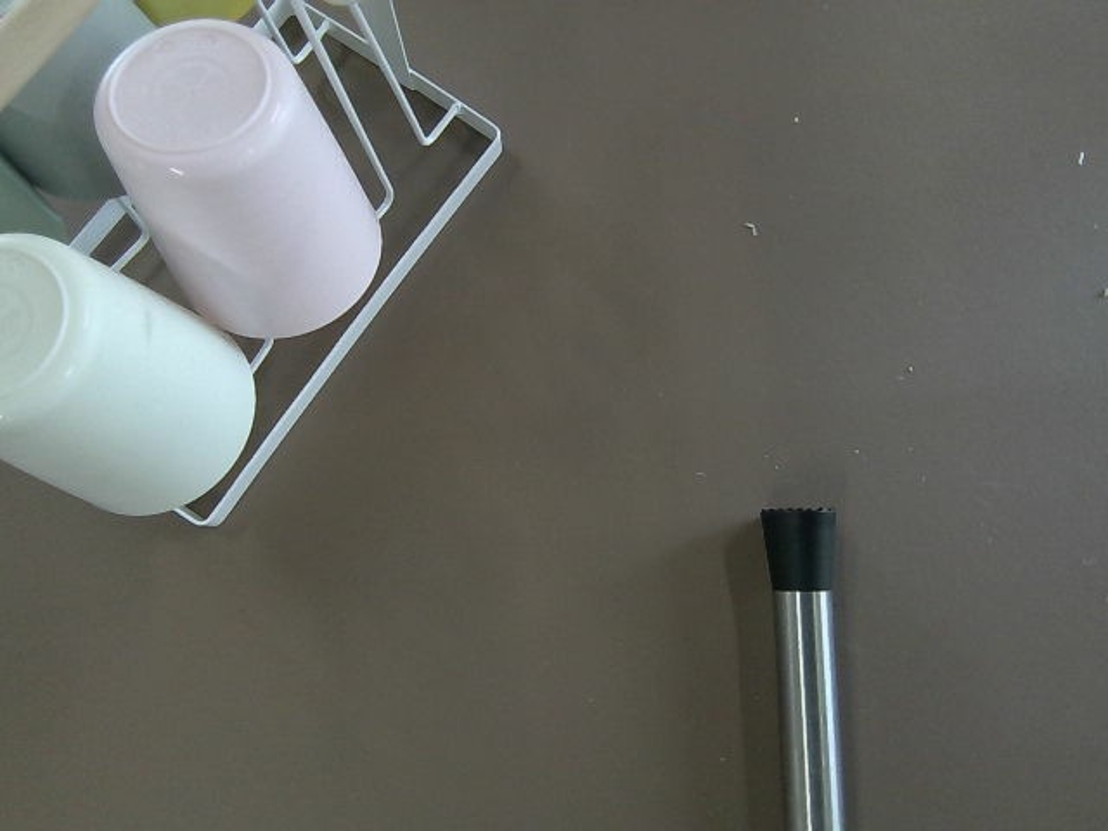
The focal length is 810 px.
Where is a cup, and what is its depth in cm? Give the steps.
Location: (125, 397)
Edge pixels: (50, 484), (147, 289)
Size in the image = √((147 − 50)² + (484 − 289)²) = 218 px
True size ≈ 6.4 cm
Depth = focal length × true size / size in the image = 810 × 6.4 / 218 = 23.8 cm
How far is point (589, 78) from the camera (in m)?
0.405
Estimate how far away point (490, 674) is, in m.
0.353
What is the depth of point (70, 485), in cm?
24.3
